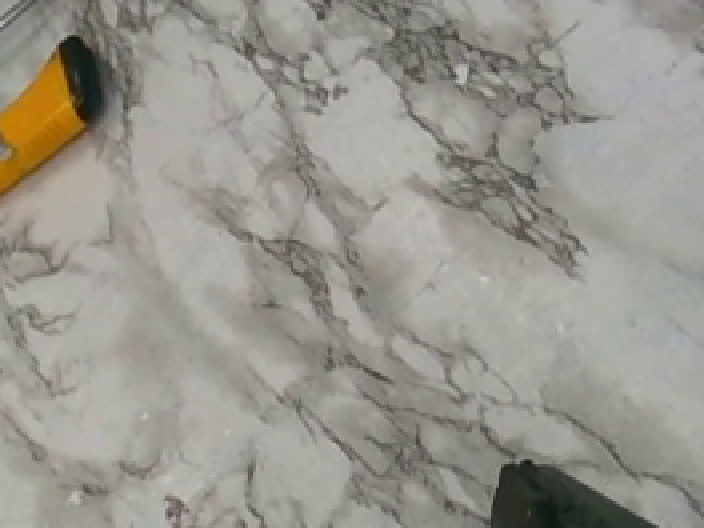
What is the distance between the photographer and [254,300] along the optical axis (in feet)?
1.337

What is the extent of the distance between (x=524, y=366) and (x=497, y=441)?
27 mm

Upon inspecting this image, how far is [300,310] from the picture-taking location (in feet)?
1.308

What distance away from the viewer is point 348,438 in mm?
377

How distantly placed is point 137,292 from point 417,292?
4.72 inches

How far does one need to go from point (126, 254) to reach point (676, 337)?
21.9 cm

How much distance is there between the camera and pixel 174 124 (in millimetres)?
447

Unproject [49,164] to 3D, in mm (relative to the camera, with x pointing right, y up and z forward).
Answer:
(-137, 45, 466)

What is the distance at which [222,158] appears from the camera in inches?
17.04

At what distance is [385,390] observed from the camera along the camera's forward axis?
1.238ft

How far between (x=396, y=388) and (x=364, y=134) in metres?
0.101

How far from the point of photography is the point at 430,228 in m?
0.391

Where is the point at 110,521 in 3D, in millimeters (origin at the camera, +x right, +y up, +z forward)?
(-95, -102, 400)

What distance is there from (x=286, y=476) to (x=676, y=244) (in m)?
0.156

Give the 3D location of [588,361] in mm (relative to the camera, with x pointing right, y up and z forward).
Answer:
(78, -33, 356)

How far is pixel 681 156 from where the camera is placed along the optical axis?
0.367 m

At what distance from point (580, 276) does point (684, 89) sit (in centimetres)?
7.3

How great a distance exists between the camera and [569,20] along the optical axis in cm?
39.7
